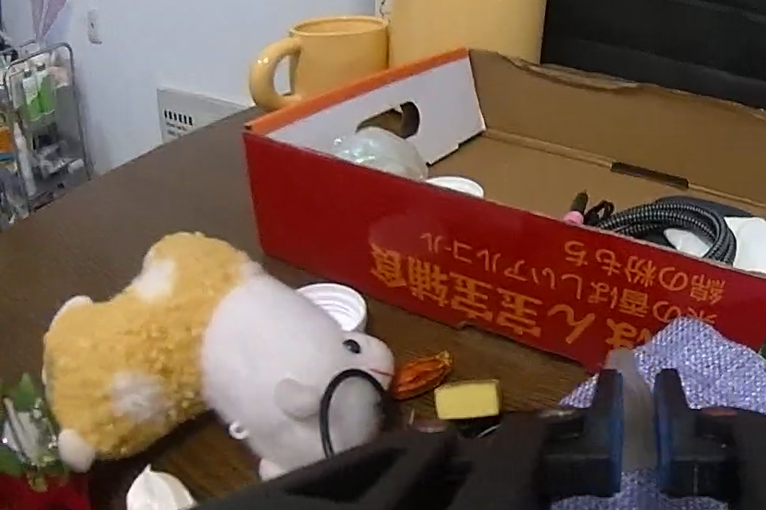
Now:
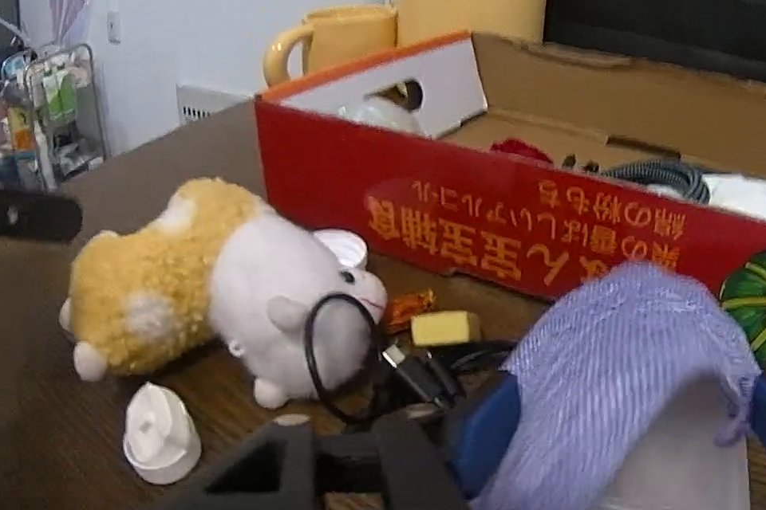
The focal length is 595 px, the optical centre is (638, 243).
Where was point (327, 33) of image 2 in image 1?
[316, 46]
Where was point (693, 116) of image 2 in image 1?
[702, 144]
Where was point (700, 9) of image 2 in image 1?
[704, 26]
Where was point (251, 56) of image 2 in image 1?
[234, 64]
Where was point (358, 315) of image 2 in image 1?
[369, 388]
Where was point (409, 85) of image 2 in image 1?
[405, 107]
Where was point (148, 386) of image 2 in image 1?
[146, 475]
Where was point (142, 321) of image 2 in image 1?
[129, 403]
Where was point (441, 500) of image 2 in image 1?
on the gripper
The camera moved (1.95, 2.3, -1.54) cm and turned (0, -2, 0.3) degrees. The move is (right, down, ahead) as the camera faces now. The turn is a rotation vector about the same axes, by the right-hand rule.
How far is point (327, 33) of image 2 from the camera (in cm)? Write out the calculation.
In image 1: (316, 46)
Lens distortion: too large to triangulate
Depth by eye ~ 45.5 cm
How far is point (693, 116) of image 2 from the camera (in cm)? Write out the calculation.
In image 1: (702, 144)
Lens distortion: small
Corrected for the turn = (702, 144) rotated by (0, 2, -0.3) degrees = (723, 143)
Shift in x = 723 - 693 = 30 px
Pixels from centre = 723 - 638 = 85 px
Depth = (focal length * move right - pixels from centre * move ahead) / shift = (595 * 1.95 - 85 * (-1.54)) / 30 = (1160.25 - (-130.9)) / 30 = 1291.15 / 30 = 43.0 cm
